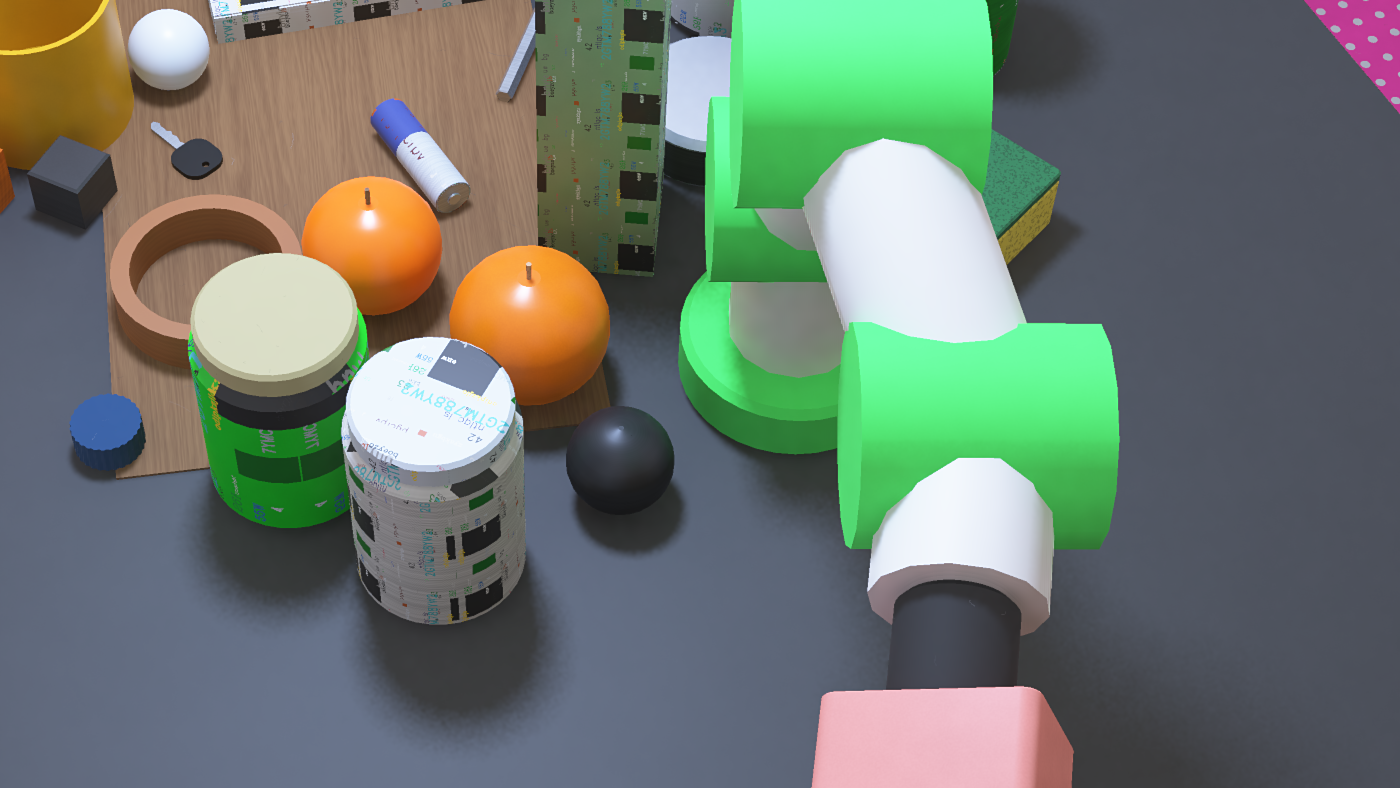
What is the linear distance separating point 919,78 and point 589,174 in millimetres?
335

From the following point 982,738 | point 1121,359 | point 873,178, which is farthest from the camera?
point 1121,359

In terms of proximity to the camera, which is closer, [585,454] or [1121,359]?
[585,454]

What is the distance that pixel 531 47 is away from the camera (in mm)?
1386

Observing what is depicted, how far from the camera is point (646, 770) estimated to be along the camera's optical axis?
3.701 feet

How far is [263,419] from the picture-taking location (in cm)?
112.1

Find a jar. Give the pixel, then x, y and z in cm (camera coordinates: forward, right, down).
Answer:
[435, 480], at (107.7, -11.2, 3.7)

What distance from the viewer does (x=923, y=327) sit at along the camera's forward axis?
0.922 m

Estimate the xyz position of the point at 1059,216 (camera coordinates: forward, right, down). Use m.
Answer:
(1.338, 0.190, -0.094)

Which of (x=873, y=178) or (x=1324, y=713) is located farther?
(x=1324, y=713)

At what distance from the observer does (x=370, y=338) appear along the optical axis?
4.157ft

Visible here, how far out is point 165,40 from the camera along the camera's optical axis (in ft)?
4.366

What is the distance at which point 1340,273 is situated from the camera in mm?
1322

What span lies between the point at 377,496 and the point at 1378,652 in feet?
1.545

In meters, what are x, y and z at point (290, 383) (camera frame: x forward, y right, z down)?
(1.108, -0.179, -0.005)

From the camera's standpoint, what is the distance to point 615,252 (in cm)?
128.5

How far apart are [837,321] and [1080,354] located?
0.288 m

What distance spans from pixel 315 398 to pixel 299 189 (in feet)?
0.771

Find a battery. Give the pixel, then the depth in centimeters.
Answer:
(420, 155), 131.5 centimeters
